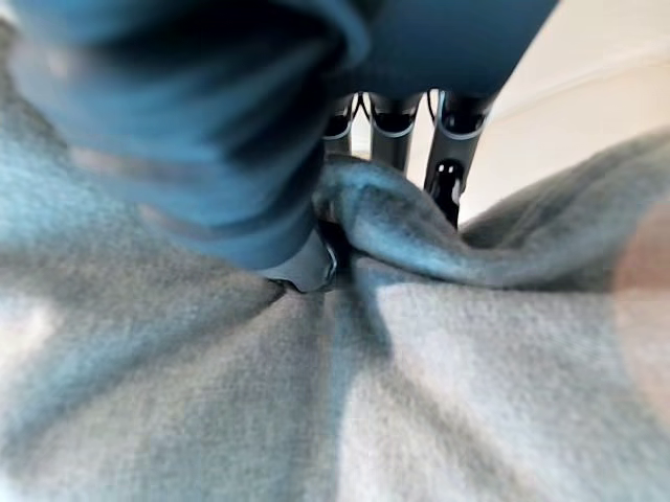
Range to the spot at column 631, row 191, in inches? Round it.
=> 3
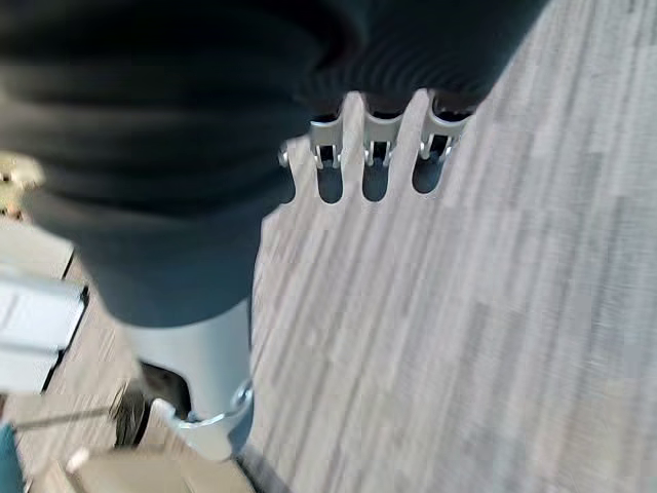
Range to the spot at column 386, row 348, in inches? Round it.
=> 31
